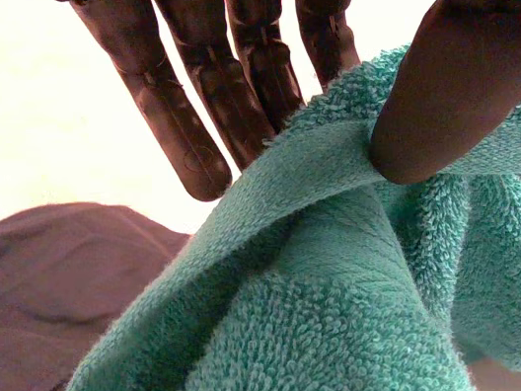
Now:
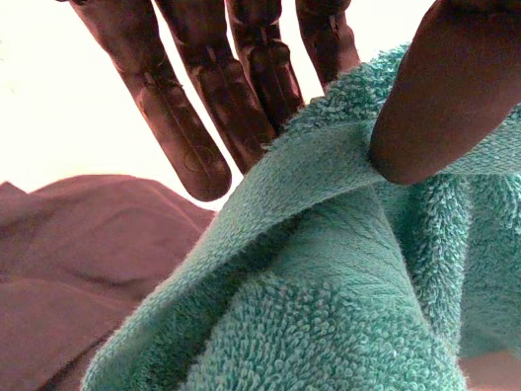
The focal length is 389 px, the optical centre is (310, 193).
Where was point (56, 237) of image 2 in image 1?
[11, 275]
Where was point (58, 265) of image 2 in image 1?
[13, 306]
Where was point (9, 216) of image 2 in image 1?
out of view
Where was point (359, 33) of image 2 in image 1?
hidden
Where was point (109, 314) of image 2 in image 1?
[67, 358]
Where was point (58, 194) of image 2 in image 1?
[14, 228]
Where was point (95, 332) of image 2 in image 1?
[50, 380]
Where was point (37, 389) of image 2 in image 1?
out of view
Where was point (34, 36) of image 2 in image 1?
out of view
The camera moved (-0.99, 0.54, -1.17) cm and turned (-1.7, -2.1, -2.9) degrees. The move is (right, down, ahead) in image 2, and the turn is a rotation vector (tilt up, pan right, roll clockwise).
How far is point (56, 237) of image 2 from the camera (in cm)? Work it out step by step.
In image 1: (11, 275)
Lens distortion: small
Corrected for the turn = (11, 275) rotated by (1.7, 2.1, 2.9) degrees = (31, 247)
Shift in x = 31 - 56 = -25 px
Pixels from centre = 31 - 310 = -279 px
Depth = (focal length * move right - pixels from centre * move ahead) / shift = (389 * (-0.99) - (-279) * (-1.17)) / (-25) = (-385.11 - 326.43) / (-25) = -711.54 / (-25) = 28.5 cm
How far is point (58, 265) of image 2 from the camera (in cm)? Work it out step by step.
In image 1: (13, 306)
Lens distortion: small
Corrected for the turn = (13, 306) rotated by (1.7, 2.1, 2.9) degrees = (32, 277)
Shift in x = 32 - 58 = -26 px
Pixels from centre = 32 - 310 = -278 px
Depth = (focal length * move right - pixels from centre * move ahead) / shift = (389 * (-0.99) - (-278) * (-1.17)) / (-26) = (-385.11 - 325.26) / (-26) = -710.37 / (-26) = 27.3 cm
